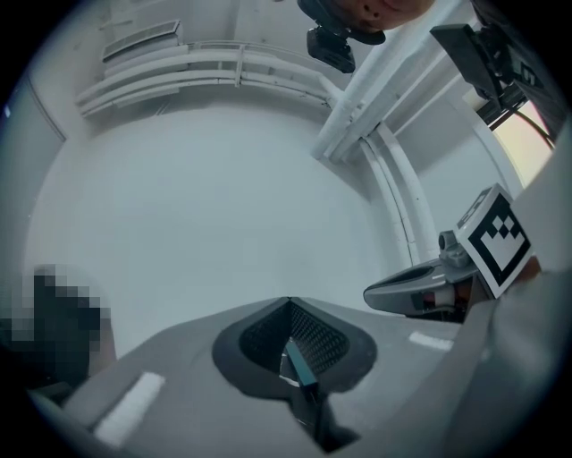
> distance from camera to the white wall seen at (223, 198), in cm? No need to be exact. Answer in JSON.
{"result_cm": 75}
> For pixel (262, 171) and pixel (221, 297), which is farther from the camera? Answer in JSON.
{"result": "pixel (262, 171)"}
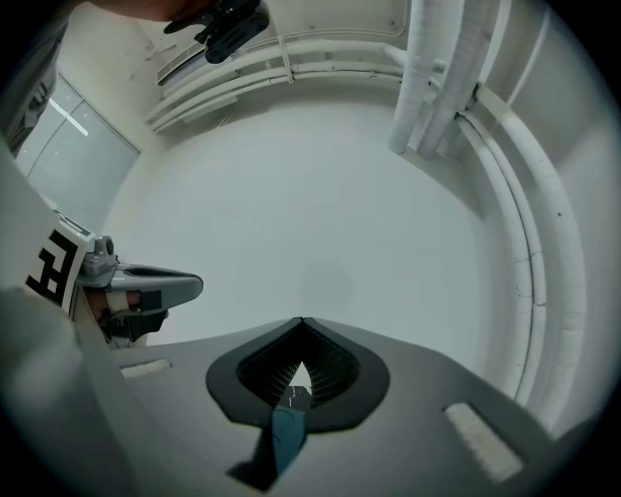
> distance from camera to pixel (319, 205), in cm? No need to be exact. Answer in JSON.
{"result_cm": 71}
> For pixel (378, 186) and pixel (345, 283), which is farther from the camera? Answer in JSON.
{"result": "pixel (378, 186)"}
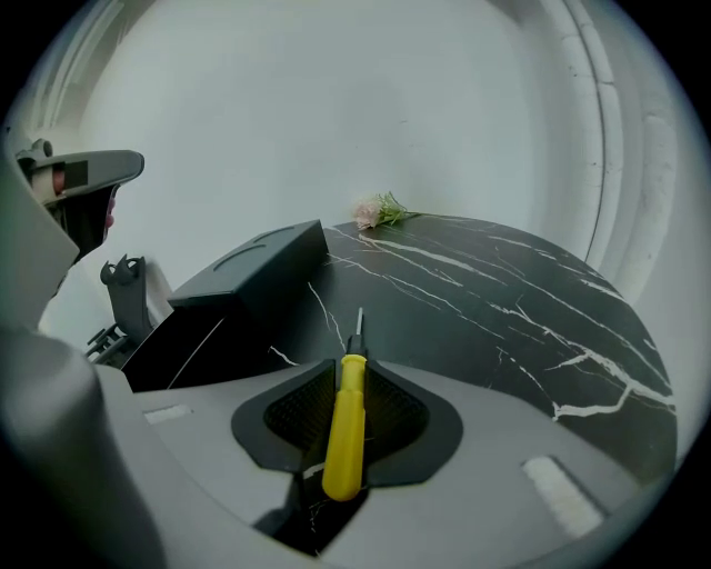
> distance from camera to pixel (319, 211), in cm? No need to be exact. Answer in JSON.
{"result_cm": 52}
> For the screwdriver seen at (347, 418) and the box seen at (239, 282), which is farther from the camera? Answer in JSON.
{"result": "box"}
